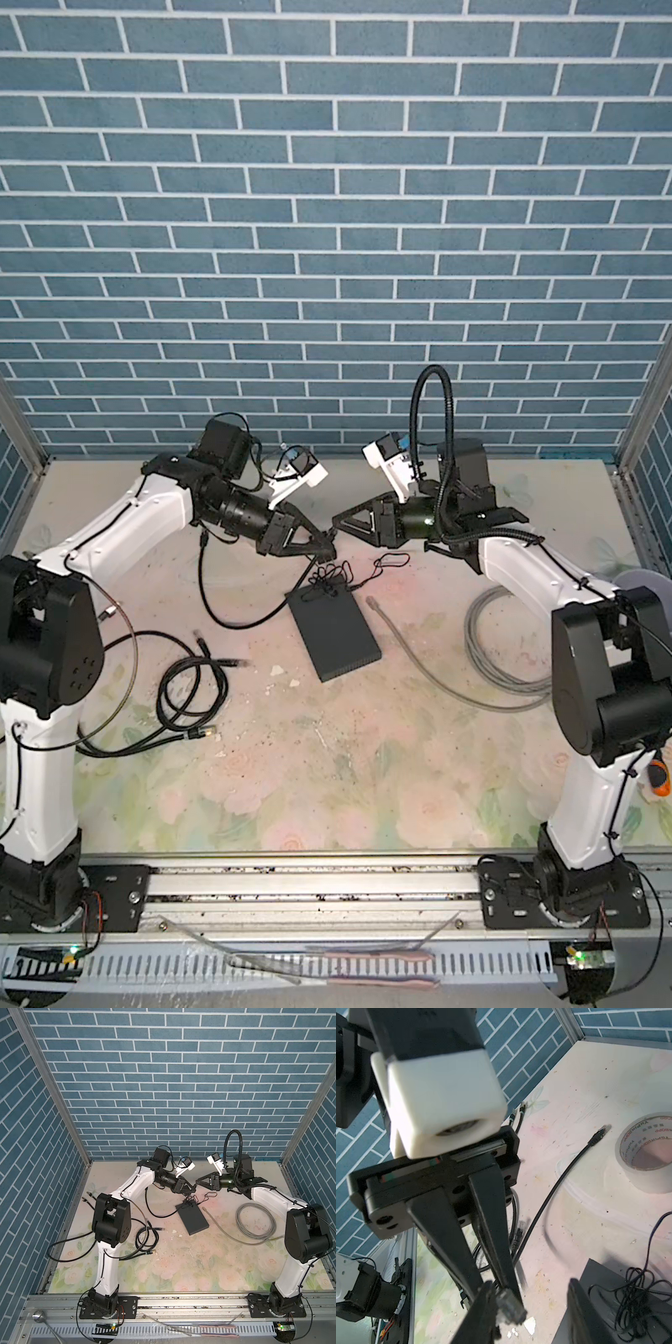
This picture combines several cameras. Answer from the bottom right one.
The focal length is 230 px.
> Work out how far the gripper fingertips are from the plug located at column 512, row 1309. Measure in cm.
1.4 centimeters
